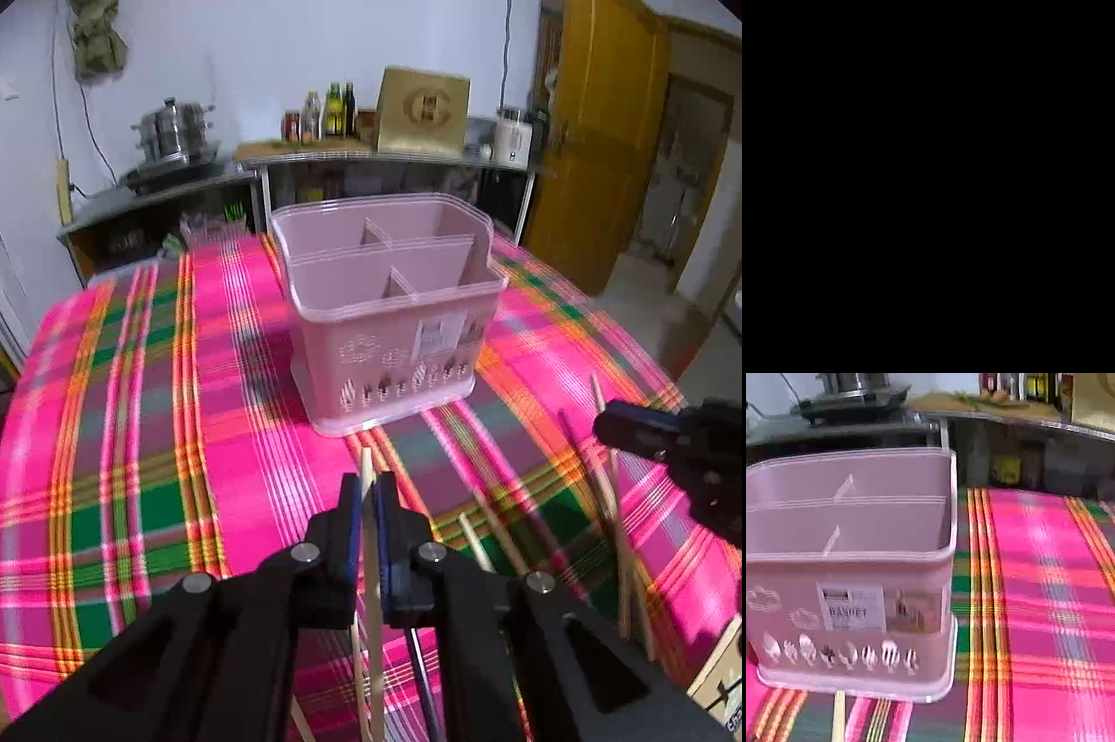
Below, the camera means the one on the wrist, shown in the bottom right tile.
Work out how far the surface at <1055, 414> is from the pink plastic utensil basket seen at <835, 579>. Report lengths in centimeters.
It comes to 110.8 centimeters.
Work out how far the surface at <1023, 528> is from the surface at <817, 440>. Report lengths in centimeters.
It comes to 105.2 centimeters.
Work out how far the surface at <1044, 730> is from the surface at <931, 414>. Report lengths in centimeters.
It comes to 99.7 centimeters.
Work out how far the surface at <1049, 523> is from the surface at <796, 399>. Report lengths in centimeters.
It comes to 144.1 centimeters.
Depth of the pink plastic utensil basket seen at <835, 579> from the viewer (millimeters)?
That's 207 millimeters.
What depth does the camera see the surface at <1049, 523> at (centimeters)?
Maybe 48.4 centimeters.
